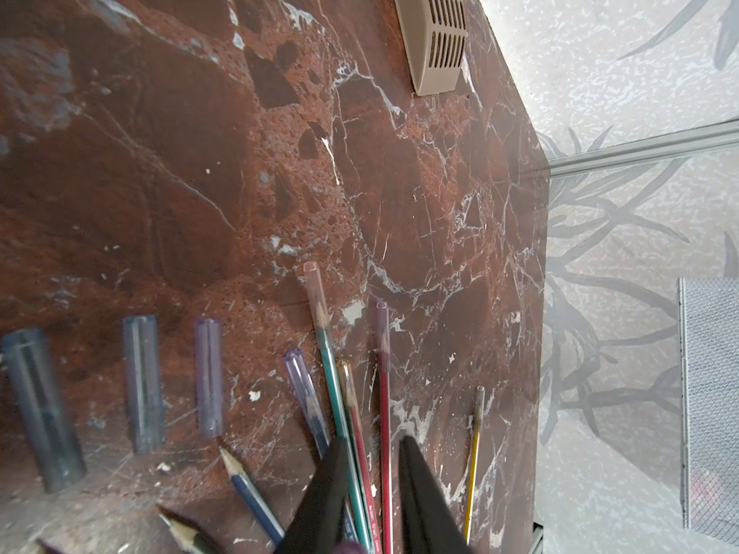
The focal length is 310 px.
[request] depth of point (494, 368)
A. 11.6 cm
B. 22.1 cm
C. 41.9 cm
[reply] C. 41.9 cm
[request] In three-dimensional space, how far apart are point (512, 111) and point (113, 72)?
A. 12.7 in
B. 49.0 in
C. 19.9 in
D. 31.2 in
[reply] C. 19.9 in
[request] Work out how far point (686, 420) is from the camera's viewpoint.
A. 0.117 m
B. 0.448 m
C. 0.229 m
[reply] B. 0.448 m
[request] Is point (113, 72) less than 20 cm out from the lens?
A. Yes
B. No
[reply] A. Yes
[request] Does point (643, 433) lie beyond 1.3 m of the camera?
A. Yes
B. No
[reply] B. No
